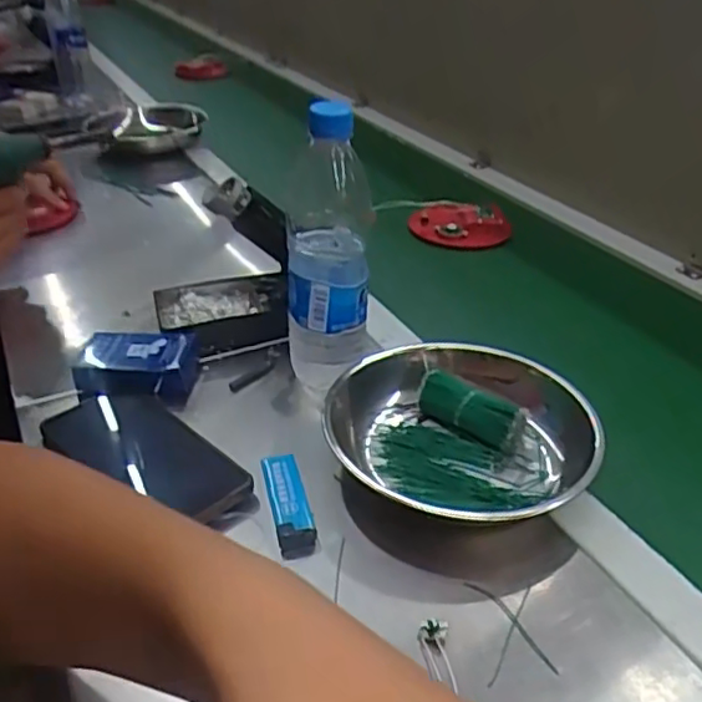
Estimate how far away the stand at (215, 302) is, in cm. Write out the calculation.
Endpoints: (248, 189), (248, 350)
True size ~ 14.1 cm
Size in the image = 350 - 189 = 161 px
Focal length ~ 710 px
Distance = focal length * true size / size in the image = 710 * 14.1 / 161 = 62.2 cm
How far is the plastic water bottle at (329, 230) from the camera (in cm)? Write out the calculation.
Endpoints: (323, 99), (323, 395)
True size ~ 22.1 cm
Size in the image = 395 - 99 = 296 px
Distance = focal length * true size / size in the image = 710 * 22.1 / 296 = 53.0 cm
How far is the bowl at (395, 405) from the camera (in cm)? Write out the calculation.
Endpoints: (323, 406), (604, 457)
True size ~ 19.9 cm
Size in the image = sqrt((604 - 323)**2 + (457 - 406)**2) = 286 px
Distance = focal length * true size / size in the image = 710 * 19.9 / 286 = 49.4 cm
